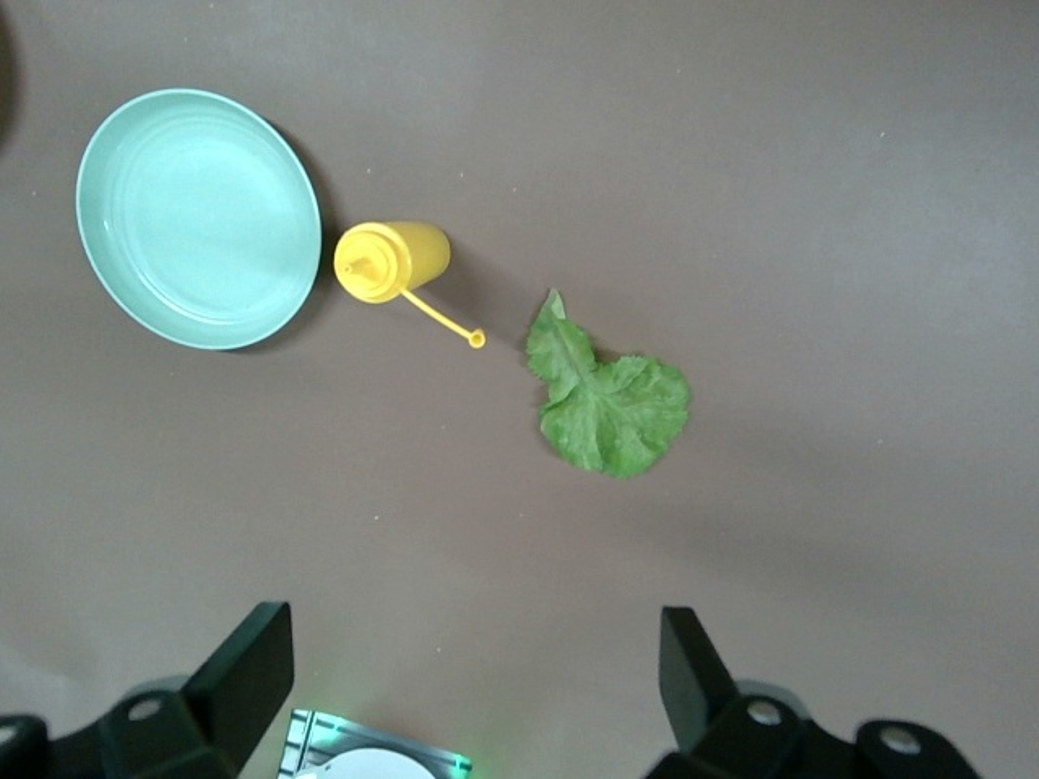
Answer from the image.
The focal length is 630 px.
30cm of clearance, enough for the mint-green plate? Yes
